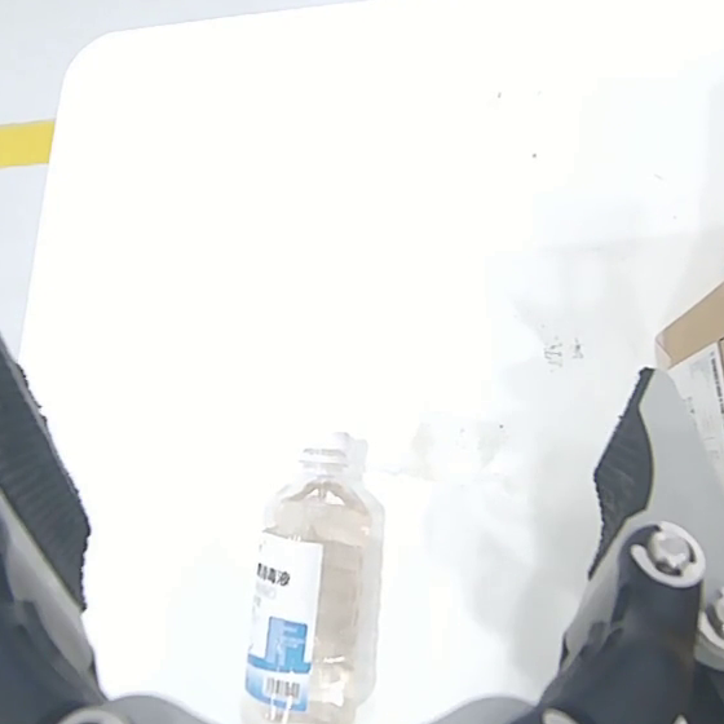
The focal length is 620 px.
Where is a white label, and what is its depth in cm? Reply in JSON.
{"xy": [286, 568], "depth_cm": 35.3}
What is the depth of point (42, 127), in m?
1.301
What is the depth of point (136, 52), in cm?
52.5
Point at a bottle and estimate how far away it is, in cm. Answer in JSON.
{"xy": [309, 672], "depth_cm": 33.8}
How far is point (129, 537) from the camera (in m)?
0.440
